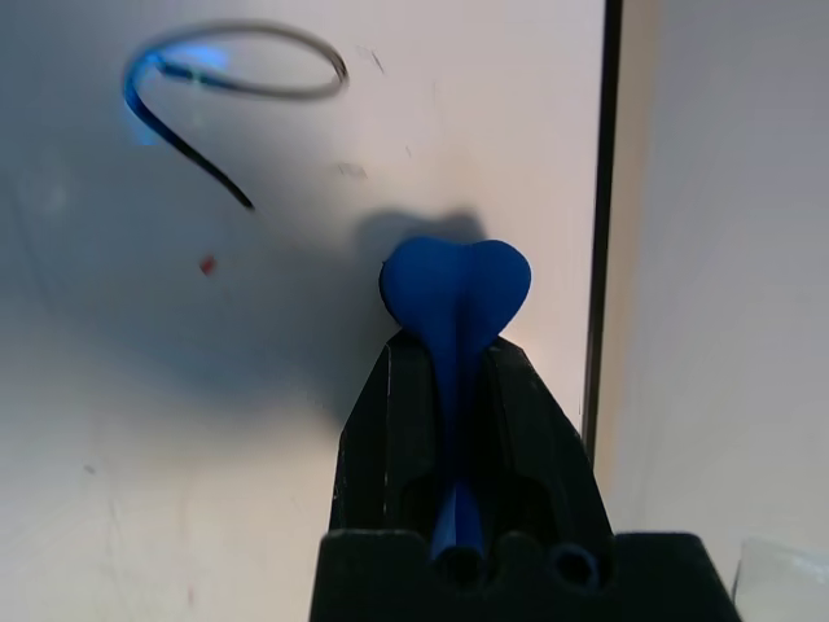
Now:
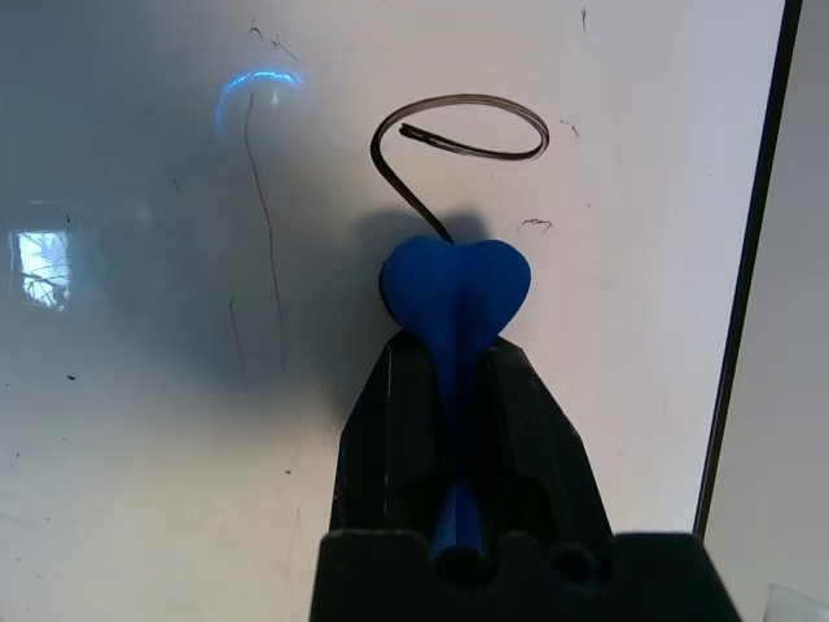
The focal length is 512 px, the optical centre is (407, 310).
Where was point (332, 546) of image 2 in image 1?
on the gripper
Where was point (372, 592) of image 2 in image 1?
on the gripper
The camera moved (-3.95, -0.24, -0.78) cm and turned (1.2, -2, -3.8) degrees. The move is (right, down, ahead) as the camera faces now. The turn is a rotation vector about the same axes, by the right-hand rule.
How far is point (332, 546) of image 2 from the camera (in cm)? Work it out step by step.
Same point in image 1: it moves with the camera, so can't triangulate
Estimated depth: about 6.2 cm
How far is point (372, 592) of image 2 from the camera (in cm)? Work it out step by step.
Same point in image 1: it moves with the camera, so can't triangulate
Estimated depth: about 5.8 cm
